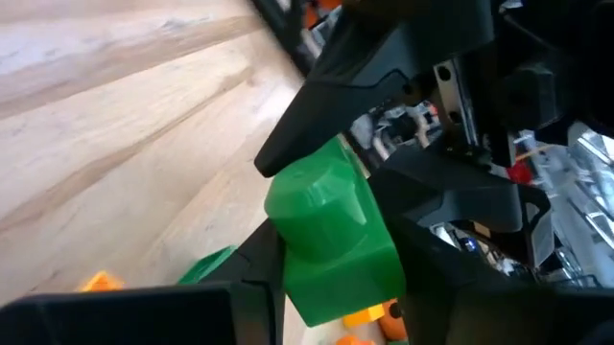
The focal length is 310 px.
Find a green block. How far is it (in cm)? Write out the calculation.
Location: (343, 277)
Edge pixels: (299, 160), (356, 311)
Span in the image = √((356 - 299)² + (311 - 160)²) = 161 px
Physical span ≈ 4.6 cm
Distance = focal length × physical span / span in the image = 310 × 4.6 / 161 = 8.9 cm
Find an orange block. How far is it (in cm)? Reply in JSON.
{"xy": [107, 279], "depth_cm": 13.6}
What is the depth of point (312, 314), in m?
0.086
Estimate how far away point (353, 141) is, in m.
0.528
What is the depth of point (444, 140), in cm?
14.5
